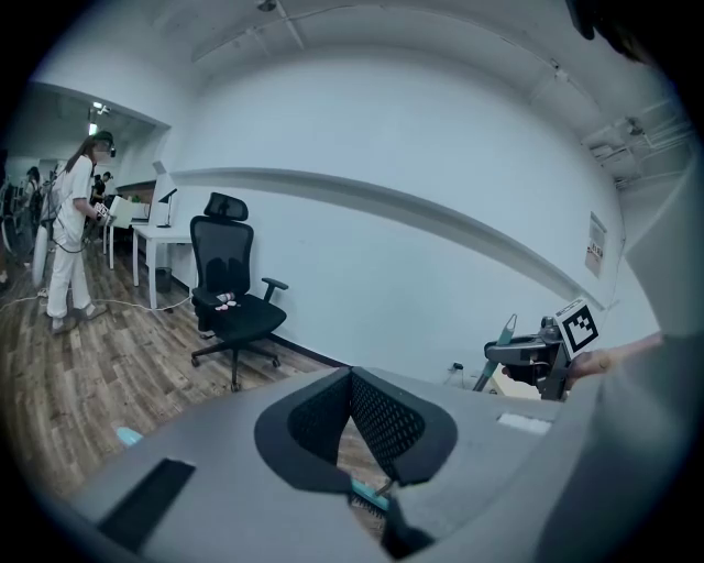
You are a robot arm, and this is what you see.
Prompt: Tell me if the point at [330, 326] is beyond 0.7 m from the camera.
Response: Yes.

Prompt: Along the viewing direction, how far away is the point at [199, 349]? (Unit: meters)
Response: About 1.025 m.

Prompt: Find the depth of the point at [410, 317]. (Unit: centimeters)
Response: About 123.1 cm.

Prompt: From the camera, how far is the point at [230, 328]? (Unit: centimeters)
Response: About 83.6 cm.

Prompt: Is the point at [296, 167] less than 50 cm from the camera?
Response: No.

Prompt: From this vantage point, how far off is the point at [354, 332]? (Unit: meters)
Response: About 1.334 m.

